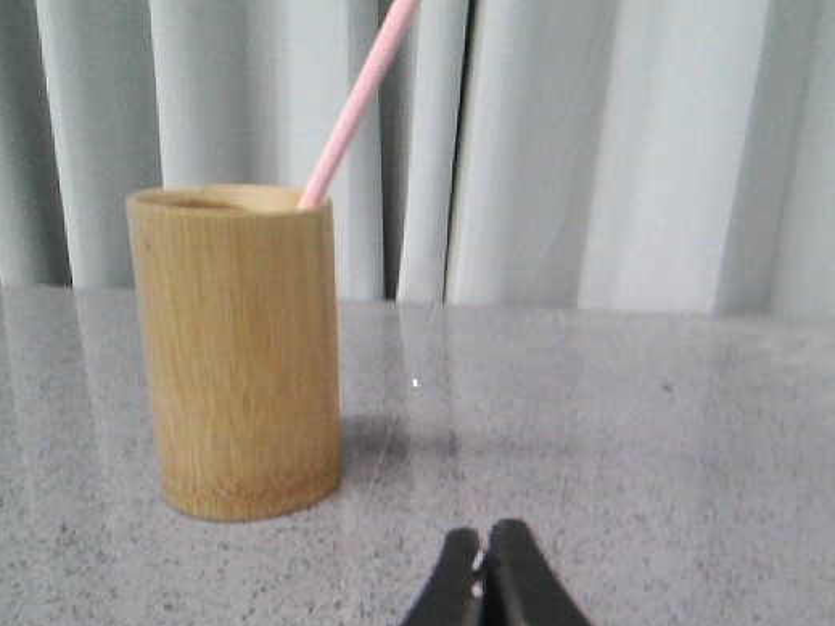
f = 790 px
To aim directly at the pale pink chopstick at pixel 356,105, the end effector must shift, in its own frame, up.
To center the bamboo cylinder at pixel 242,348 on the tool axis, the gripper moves 98 mm left and 31 mm down.
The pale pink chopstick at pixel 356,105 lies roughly 237 mm from the fingertips.
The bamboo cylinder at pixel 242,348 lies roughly 220 mm from the fingertips.
